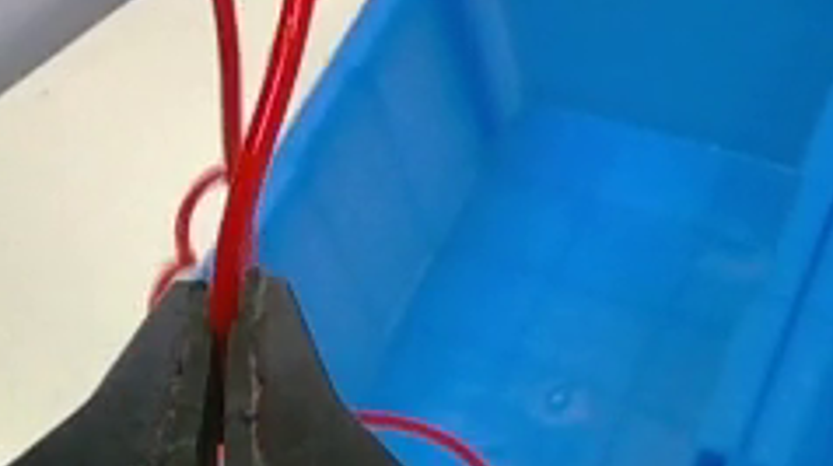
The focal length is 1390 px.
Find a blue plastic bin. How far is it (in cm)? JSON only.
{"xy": [547, 194], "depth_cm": 49.8}
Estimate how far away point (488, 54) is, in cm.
49.6
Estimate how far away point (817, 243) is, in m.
0.34
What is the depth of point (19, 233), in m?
0.56
